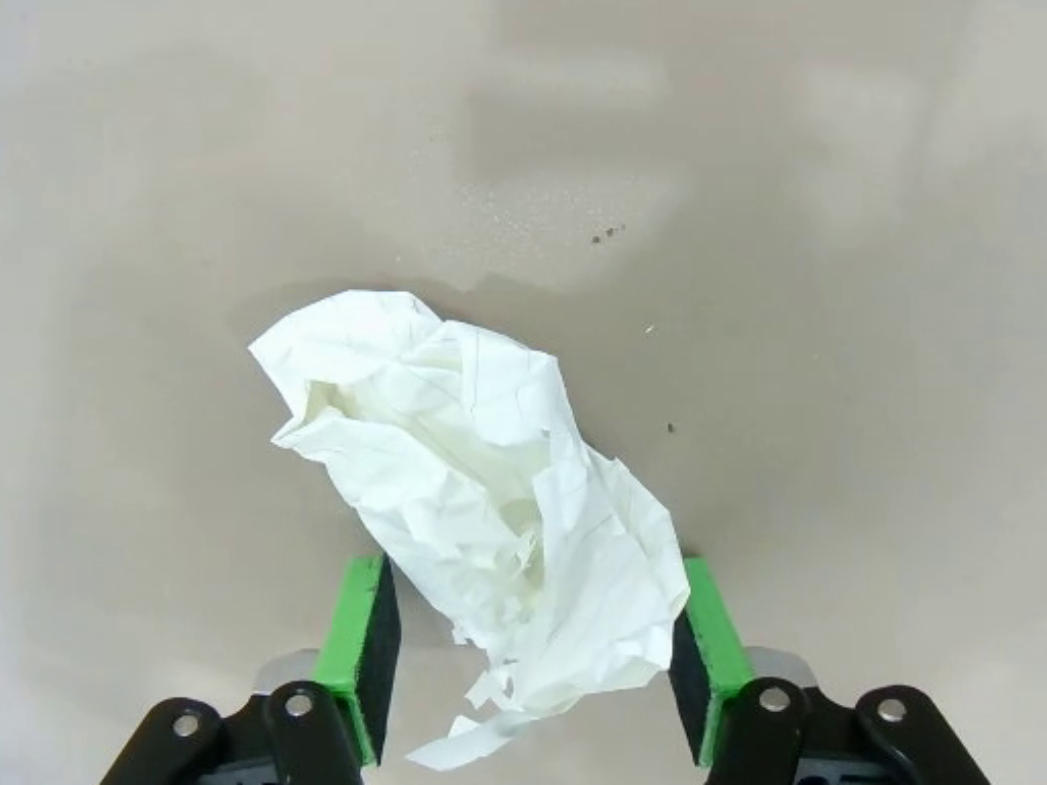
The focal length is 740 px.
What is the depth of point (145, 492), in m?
0.15
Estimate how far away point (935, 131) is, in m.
0.11
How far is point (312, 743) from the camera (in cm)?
8.7
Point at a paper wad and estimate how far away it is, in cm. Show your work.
Position in the image: (436, 423)
Edge pixels: (390, 292), (570, 705)
Size in the image = √((570 - 390)² + (705 - 292)²) = 451 px
True size ≈ 7.9 cm
Distance from the camera = focal length × true size / size in the image = 740 × 7.9 / 451 = 13.0 cm
